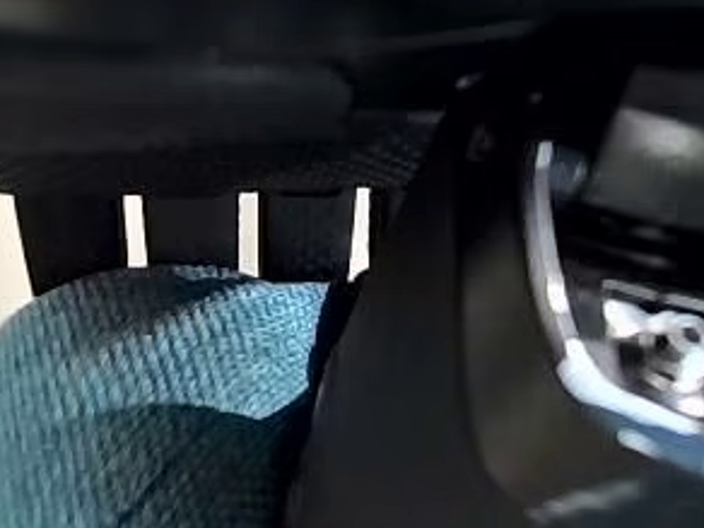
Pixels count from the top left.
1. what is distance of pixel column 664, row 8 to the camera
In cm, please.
6.2 cm
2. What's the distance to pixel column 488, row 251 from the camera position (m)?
0.062 m
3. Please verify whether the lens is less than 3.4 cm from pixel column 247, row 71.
no
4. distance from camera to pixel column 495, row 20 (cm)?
6.0 cm
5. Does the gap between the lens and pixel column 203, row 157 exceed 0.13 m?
no
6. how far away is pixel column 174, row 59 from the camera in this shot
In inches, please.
2.4 in
